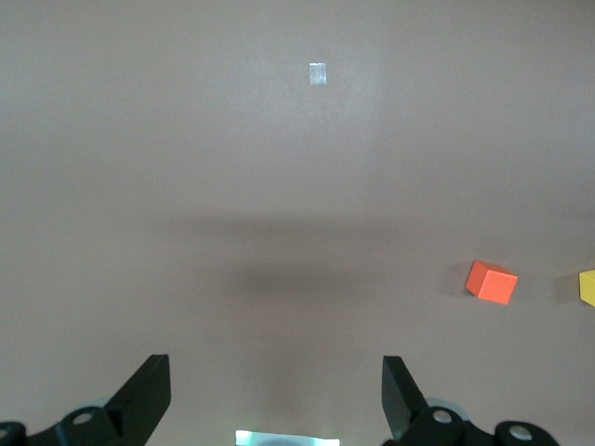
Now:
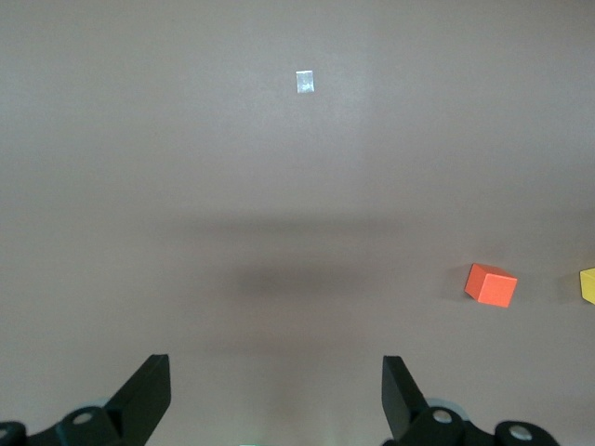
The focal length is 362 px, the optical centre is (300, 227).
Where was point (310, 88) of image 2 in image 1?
[323, 81]
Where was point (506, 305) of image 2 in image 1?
[505, 302]
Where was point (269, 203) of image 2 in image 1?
[277, 193]
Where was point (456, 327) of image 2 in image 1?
[456, 323]
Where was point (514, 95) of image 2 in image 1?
[523, 95]
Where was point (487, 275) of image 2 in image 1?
[488, 272]
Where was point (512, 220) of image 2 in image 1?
[515, 219]
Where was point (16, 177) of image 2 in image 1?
[29, 157]
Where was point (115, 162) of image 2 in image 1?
[127, 145]
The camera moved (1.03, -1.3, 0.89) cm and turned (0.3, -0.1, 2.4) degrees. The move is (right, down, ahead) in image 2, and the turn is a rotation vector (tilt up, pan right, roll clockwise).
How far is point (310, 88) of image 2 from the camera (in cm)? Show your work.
Match in image 1: (323, 81)
Lens distortion: small
With the camera's turn undone = (323, 81) rotated by (-0.3, 0.1, -2.4) degrees = (318, 82)
Parallax in x = 318 - 310 = 8 px, too small to triangulate
Depth ≈ 52.5 cm
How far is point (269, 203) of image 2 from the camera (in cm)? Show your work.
Match in image 1: (277, 193)
Lens distortion: small
With the camera's turn undone = (277, 193) rotated by (-0.3, 0.1, -2.4) degrees = (276, 196)
Parallax in x = 276 - 269 = 7 px, too small to triangulate
Depth ≈ 56.4 cm
